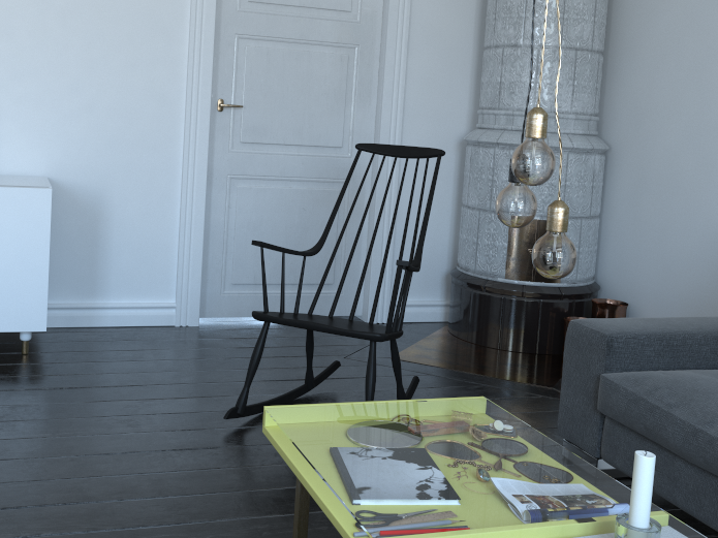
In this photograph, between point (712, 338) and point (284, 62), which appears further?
point (284, 62)

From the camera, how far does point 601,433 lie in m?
2.98

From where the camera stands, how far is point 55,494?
8.47ft

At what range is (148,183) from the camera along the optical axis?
14.5 ft

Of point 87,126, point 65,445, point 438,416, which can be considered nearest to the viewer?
point 65,445

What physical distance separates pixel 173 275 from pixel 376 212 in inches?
44.4

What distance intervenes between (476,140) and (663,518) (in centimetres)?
743

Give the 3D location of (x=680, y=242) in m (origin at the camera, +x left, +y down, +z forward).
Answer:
(-1.47, -0.13, 4.29)

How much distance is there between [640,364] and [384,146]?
137 centimetres

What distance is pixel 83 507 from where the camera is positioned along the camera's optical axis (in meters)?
2.52

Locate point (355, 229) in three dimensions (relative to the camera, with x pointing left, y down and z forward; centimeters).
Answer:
(2, -21, 494)

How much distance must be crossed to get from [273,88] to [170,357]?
1.50 metres

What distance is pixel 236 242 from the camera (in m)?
4.70

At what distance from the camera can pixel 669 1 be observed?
4305mm

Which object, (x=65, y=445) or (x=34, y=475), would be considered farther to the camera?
(x=65, y=445)

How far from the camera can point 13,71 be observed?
410 cm

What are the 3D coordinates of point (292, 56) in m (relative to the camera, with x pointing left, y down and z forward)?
(0.34, -1.10, 4.63)

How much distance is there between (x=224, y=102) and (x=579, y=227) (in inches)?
73.9

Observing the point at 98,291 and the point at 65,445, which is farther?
the point at 98,291

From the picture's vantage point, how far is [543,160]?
1.53 metres

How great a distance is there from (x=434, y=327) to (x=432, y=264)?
35 centimetres

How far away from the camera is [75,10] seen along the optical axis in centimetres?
415

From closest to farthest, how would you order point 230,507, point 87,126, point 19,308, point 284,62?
point 230,507
point 19,308
point 87,126
point 284,62
